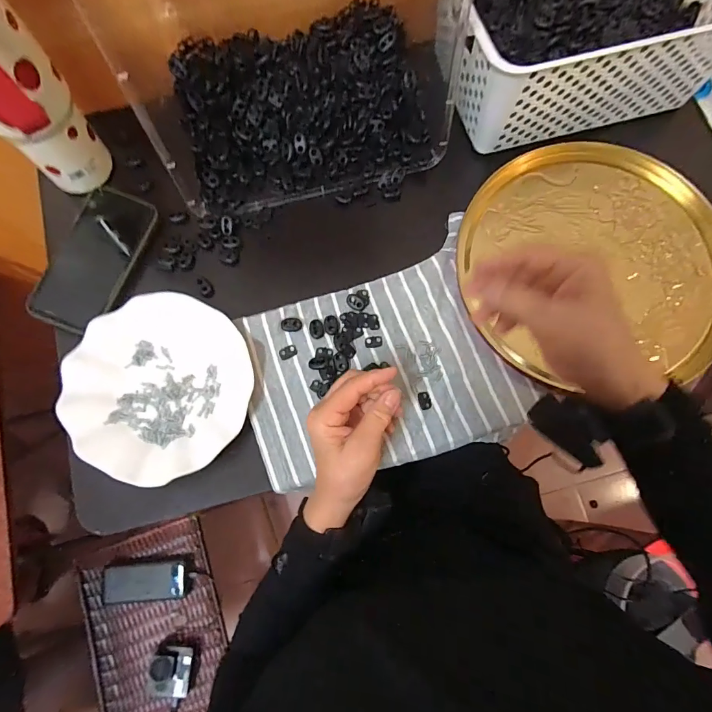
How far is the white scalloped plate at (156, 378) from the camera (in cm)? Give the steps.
Edge pixels: (61, 386), (254, 386)
Physical span ≈ 19.3 cm
Span in pixels = 254 - 61 = 193 px
Focal length ≈ 390 px
Depth = focal length × physical span / span in pixels = 390 × 19.3 / 193 = 39.0 cm
